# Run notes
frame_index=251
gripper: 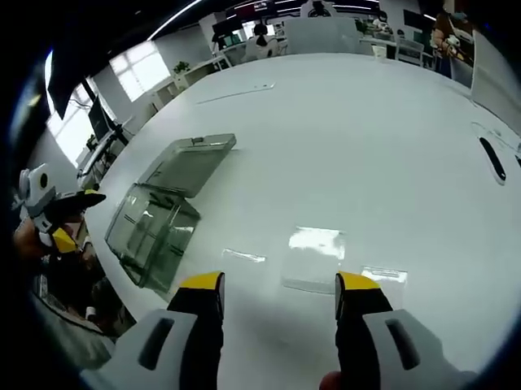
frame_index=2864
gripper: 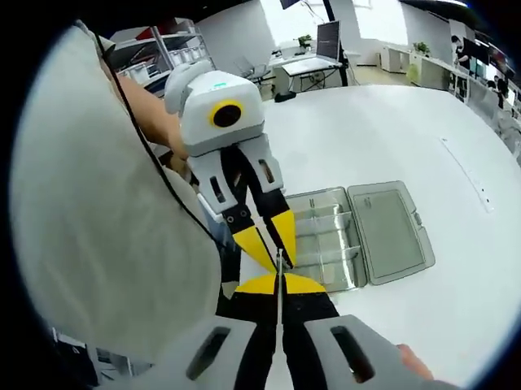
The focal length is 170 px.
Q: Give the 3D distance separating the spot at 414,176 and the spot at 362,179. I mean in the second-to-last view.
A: about 7.4 centimetres
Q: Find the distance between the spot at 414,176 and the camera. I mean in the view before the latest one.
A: about 16.1 centimetres
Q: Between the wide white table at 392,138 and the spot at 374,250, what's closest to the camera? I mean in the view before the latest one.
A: the spot at 374,250
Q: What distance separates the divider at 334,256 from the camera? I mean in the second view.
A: about 22.6 centimetres
